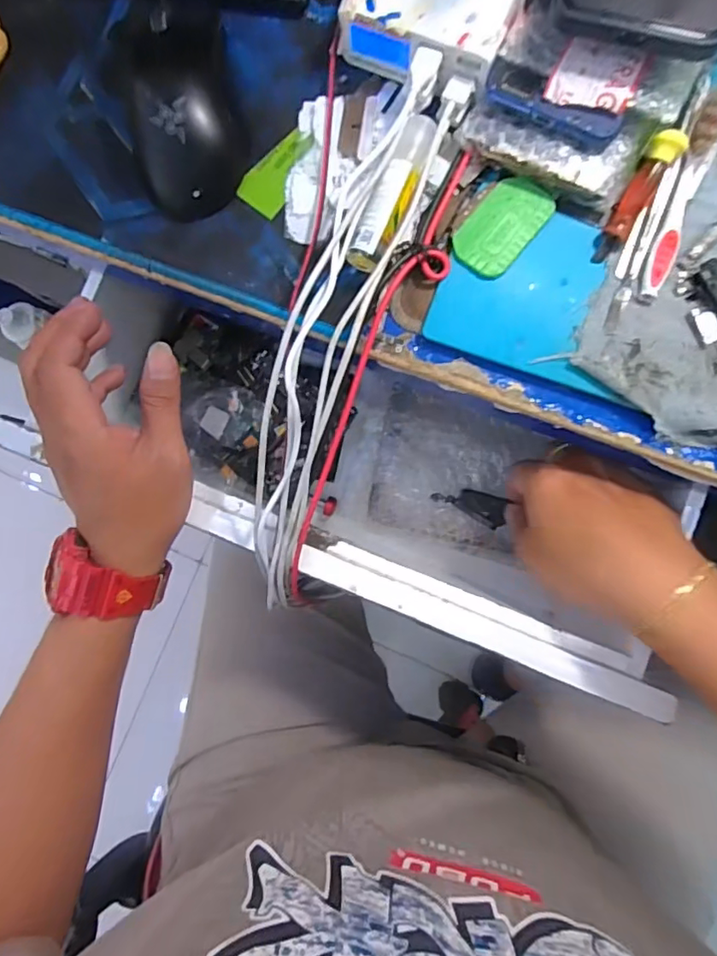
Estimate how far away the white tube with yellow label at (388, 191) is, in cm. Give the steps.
Opposite edges: (430, 116), (355, 264)
Real span ≈ 9.2 cm
Apparent span = √((430 - 355)² + (264 - 116)²) = 166 px
Focal length ≈ 550 px
Depth = focal length · real span / apparent span = 550 · 9.2 / 166 = 30.5 cm
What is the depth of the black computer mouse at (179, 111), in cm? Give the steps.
Opposite edges: (153, 5), (205, 219)
Real span ≈ 12.9 cm
Apparent span = √((205 - 153)² + (219 - 5)²) = 220 px
Depth = focal length · real span / apparent span = 550 · 12.9 / 220 = 32.2 cm
